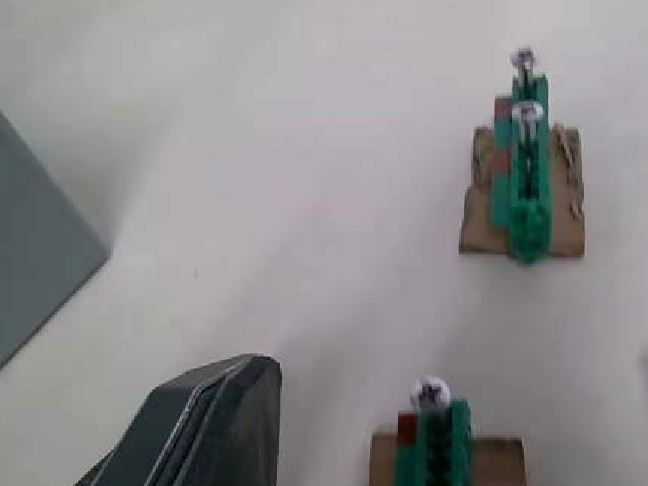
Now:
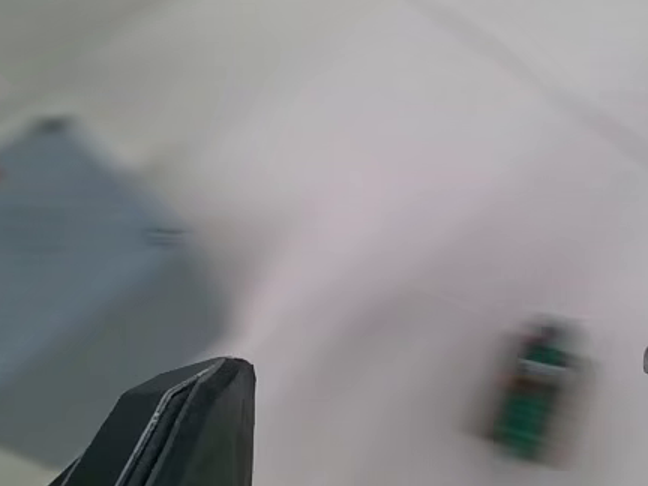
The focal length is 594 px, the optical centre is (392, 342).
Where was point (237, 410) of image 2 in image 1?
on the gripper
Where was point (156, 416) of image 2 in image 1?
on the gripper
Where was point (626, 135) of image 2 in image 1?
out of view
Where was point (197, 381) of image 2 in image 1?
on the gripper
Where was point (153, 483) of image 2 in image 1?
on the gripper
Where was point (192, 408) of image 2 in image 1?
on the gripper
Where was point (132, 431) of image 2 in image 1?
on the gripper
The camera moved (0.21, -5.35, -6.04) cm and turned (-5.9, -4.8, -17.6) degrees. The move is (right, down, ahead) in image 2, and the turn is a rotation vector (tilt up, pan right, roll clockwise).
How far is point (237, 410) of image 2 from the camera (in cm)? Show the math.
In image 1: it moves with the camera, so can't triangulate
Estimated depth: about 8.9 cm
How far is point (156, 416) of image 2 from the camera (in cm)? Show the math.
In image 1: it moves with the camera, so can't triangulate
Estimated depth: about 7.1 cm
